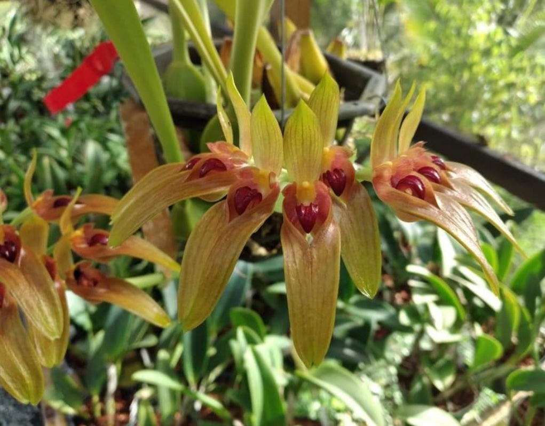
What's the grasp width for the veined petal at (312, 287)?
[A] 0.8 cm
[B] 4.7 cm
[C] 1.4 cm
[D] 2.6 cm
D
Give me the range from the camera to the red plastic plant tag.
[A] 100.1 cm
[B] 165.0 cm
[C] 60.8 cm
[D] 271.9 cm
C
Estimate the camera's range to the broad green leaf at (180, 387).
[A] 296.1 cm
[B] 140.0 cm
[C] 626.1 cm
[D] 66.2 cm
D
